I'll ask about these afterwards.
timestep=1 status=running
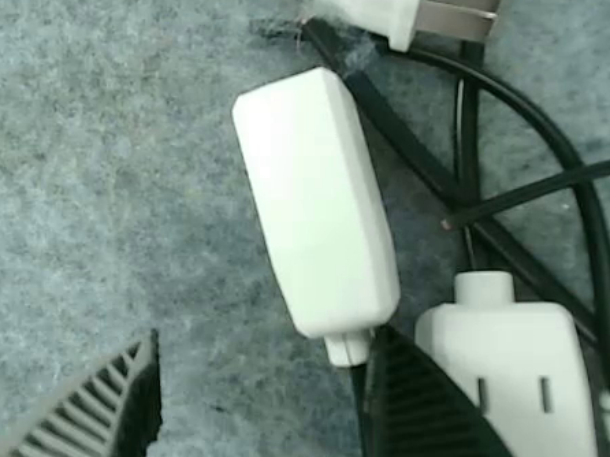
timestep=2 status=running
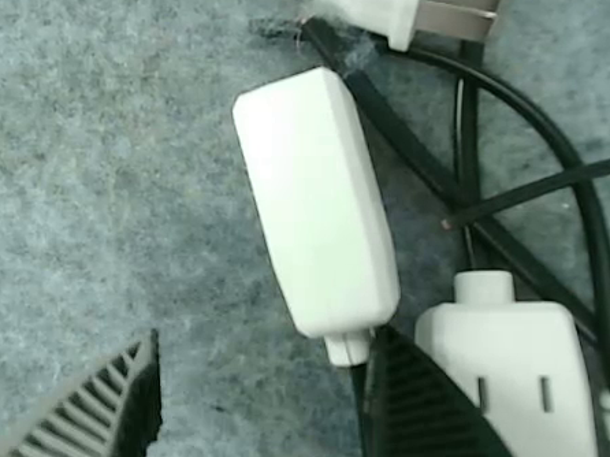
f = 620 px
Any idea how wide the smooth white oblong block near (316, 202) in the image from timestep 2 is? 0.9 inches
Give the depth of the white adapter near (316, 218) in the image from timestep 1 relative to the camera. 4.6 inches
